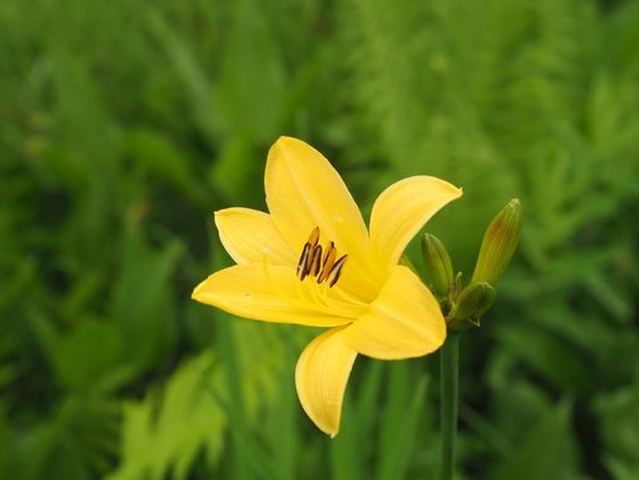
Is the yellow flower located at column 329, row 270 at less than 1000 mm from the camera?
yes
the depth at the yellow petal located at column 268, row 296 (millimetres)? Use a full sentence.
The yellow petal located at column 268, row 296 lies at roughly 444 mm from the camera.
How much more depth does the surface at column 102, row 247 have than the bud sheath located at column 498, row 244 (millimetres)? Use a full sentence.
The additional distance from the camera to the surface at column 102, row 247, beyond the bud sheath located at column 498, row 244, is 531 mm.
